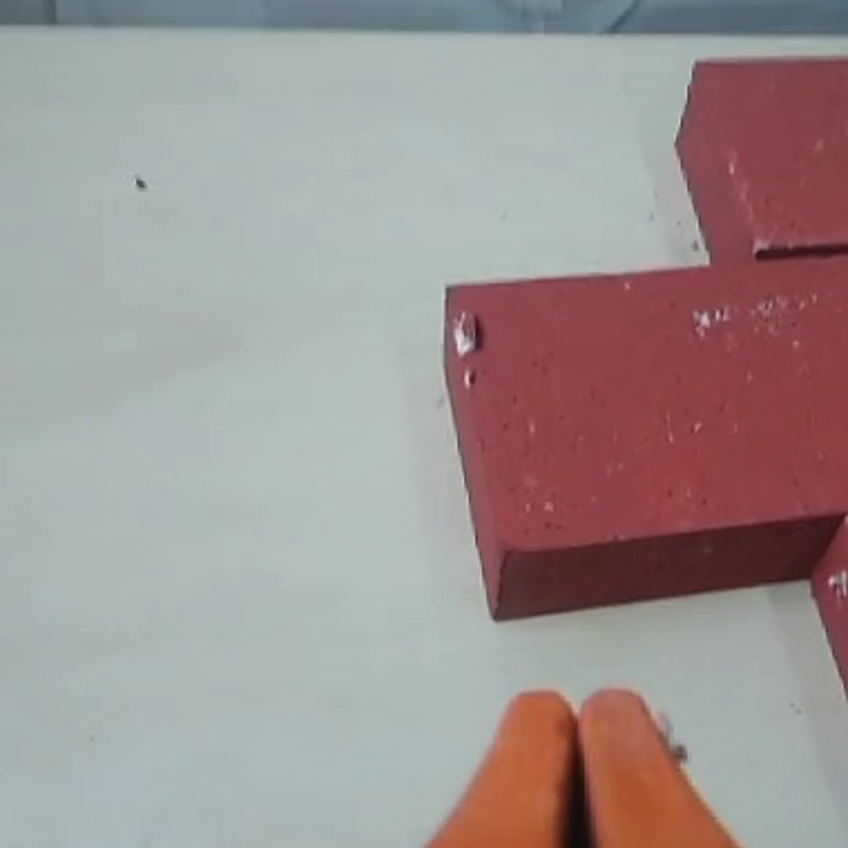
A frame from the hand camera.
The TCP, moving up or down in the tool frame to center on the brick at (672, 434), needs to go 5 cm down.
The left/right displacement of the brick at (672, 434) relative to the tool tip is 4 cm right.
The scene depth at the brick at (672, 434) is 40 cm.
